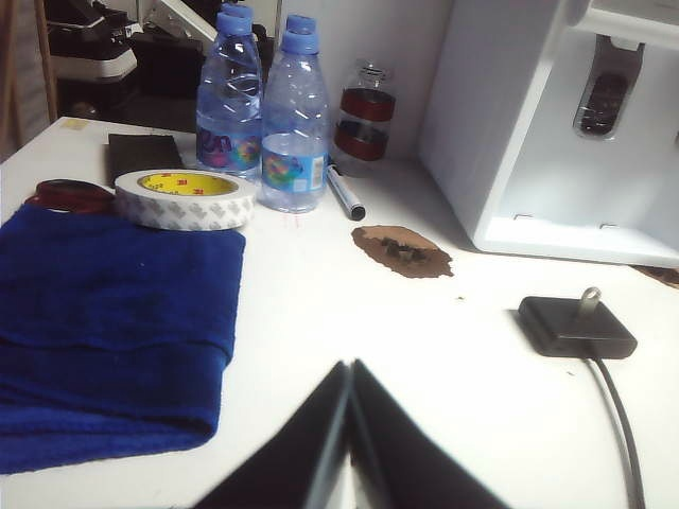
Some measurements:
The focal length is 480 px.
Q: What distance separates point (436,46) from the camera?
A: 58 centimeters
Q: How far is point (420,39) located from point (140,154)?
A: 35 centimeters
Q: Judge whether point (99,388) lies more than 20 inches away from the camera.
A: no
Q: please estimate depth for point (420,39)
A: 57 centimeters
